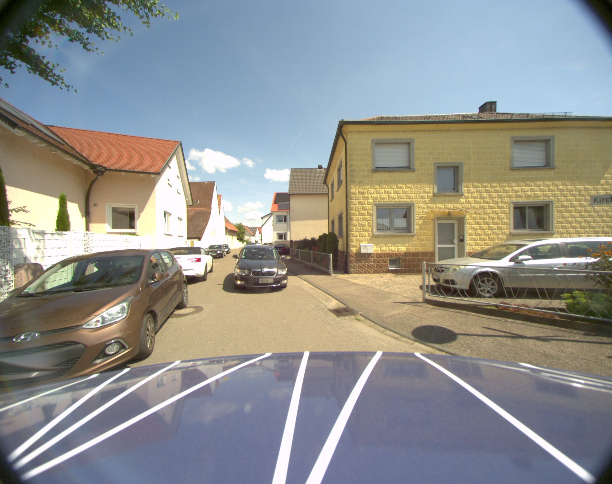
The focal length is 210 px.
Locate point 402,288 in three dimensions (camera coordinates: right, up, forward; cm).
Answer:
(330, -151, 743)

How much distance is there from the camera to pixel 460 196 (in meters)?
9.50

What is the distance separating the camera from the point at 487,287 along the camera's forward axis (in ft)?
17.7

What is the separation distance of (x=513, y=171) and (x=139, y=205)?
57.9 ft

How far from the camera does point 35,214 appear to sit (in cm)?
762

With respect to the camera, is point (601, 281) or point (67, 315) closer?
point (67, 315)

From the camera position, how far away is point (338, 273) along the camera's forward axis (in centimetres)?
1087

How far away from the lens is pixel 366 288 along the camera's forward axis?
750 centimetres

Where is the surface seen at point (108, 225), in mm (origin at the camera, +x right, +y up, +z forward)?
(-9720, 942, 10515)

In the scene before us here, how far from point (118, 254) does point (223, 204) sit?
36755 millimetres

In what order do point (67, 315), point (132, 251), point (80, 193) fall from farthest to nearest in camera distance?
1. point (80, 193)
2. point (132, 251)
3. point (67, 315)

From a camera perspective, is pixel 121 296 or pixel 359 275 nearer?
pixel 121 296

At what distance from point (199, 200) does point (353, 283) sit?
28.0m

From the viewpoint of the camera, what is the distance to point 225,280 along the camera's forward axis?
9.75 meters

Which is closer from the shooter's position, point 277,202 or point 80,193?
point 80,193

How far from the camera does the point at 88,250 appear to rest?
6356mm

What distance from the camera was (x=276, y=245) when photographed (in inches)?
1199

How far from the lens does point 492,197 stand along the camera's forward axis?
377 inches

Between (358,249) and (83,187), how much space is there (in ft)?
43.0

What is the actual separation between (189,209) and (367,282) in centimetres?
2725

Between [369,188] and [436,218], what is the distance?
3247 millimetres

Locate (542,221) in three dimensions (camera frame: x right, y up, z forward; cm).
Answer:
(1084, 107, 989)

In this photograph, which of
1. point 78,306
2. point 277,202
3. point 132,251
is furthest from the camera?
point 277,202
